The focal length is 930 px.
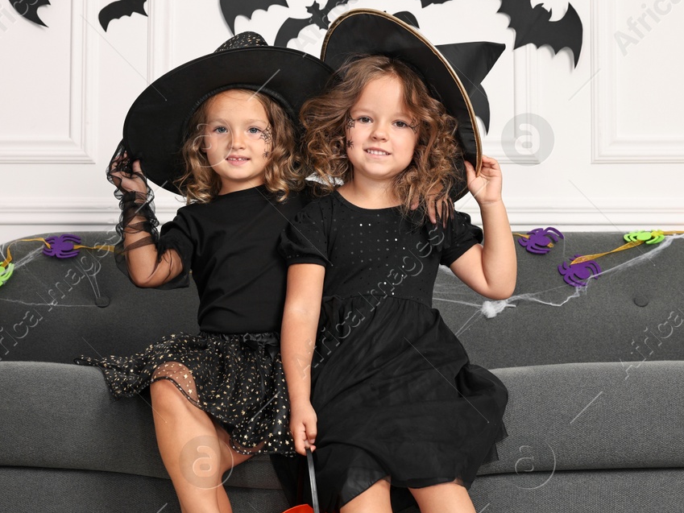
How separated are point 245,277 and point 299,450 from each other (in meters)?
0.34

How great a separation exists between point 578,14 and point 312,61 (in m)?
1.04

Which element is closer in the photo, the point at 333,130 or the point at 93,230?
the point at 333,130

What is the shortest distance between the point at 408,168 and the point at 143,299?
816mm

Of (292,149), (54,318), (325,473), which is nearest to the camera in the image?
(325,473)

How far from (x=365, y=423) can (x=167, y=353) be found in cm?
35

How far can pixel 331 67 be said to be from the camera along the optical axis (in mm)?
1624

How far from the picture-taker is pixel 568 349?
2.07 meters

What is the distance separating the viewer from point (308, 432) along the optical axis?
1389 mm

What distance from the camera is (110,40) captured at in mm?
2406

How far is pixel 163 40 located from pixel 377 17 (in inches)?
40.3

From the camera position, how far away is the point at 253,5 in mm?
2384

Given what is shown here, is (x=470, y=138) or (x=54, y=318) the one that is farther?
(x=54, y=318)

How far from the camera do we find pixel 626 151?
7.68 feet

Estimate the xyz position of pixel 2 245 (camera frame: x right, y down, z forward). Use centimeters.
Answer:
(-81, -3, 225)

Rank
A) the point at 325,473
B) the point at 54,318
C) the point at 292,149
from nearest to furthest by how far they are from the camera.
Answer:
the point at 325,473 < the point at 292,149 < the point at 54,318

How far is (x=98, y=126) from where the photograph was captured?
2.38m

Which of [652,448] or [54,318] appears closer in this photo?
[652,448]

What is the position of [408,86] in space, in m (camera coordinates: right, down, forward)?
(0.11, -0.28, 1.55)

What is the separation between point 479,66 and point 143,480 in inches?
50.8

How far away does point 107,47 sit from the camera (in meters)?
2.40

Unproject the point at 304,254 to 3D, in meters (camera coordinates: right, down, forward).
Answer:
(-0.06, 0.00, 1.51)

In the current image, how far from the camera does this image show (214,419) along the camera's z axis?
1438 millimetres
